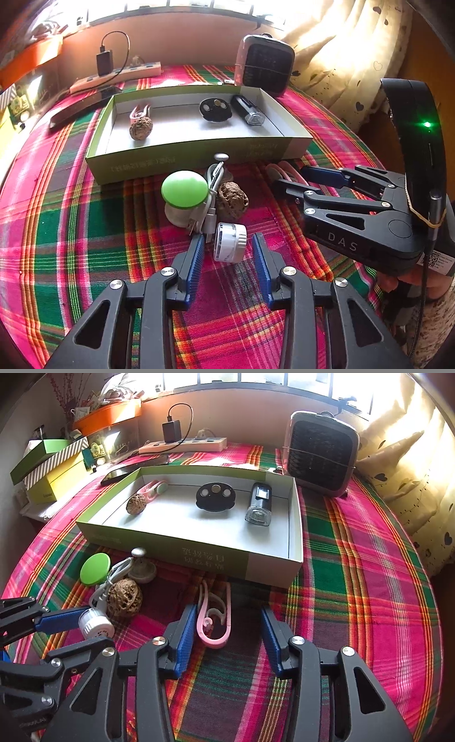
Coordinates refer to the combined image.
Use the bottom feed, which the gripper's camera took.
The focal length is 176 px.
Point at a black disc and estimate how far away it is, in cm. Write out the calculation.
Position in the image: (215, 496)
Opposite edges: (195, 496), (235, 498)
Apparent span = sqrt((235 - 195)**2 + (498 - 496)**2) = 40 px
Actual span ~ 4.6 cm
Distance from the camera = focal length * actual span / apparent span = 176 * 4.6 / 40 = 20.2 cm
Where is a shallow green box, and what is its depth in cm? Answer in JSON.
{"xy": [199, 555], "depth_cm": 13.0}
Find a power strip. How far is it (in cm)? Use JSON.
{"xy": [185, 446], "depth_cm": 37.3}
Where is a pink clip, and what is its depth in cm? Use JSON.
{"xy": [213, 623], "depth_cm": 12.2}
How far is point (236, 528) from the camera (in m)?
0.181
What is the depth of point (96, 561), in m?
0.119
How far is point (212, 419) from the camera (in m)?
0.427
